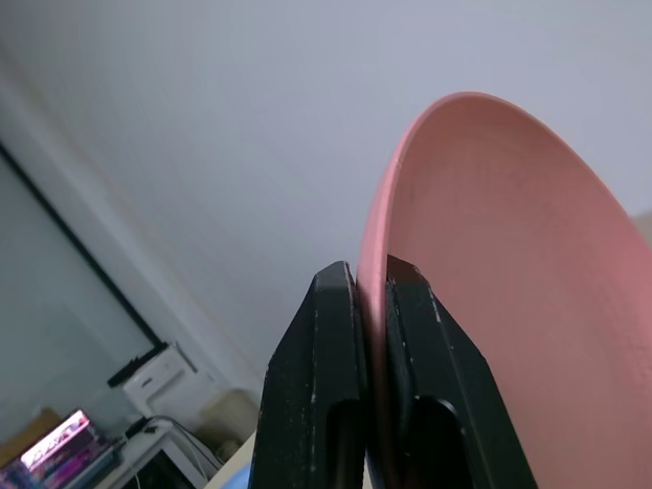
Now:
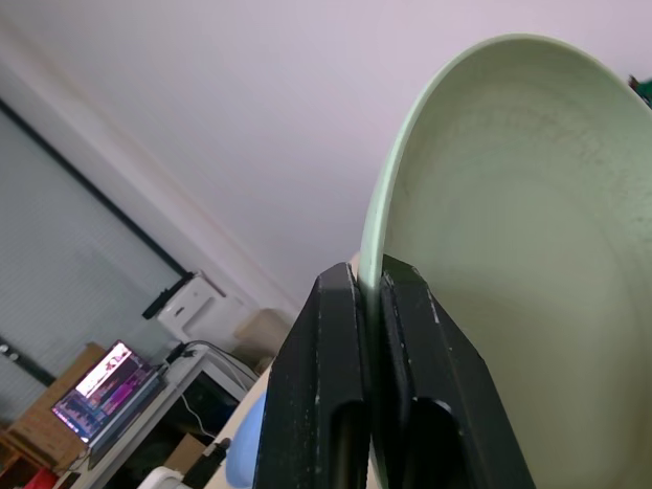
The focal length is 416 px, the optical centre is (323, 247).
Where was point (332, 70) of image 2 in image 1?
[327, 178]
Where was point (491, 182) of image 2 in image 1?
hidden
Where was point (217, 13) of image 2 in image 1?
[232, 117]
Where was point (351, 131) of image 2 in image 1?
[339, 231]
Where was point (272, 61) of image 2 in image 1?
[275, 163]
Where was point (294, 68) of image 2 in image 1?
[294, 171]
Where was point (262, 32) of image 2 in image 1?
[269, 139]
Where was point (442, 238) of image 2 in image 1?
hidden
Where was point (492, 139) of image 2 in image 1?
hidden
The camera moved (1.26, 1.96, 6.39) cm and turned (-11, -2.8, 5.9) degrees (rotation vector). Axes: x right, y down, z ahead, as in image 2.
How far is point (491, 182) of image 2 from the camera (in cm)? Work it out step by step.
In image 1: hidden, so can't triangulate
Estimated depth ≈ 14.6 cm
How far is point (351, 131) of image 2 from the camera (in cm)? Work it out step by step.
In image 1: (339, 231)
Lens distortion: small
Without the rotation = (339, 231) rotated by (11, 2.8, -5.9) degrees = (354, 147)
Parallax in y = 147 − 131 = 16 px
Pixels from centre = 147 − 247 = -100 px
Depth = (focal length × move down − pixels from centre × move ahead) ÷ parallax = (416 × 1.96 − (-100) × 6.39) ÷ 16 = (815.36 − (-639)) ÷ 16 = 1454.36 ÷ 16 = 90.9 cm
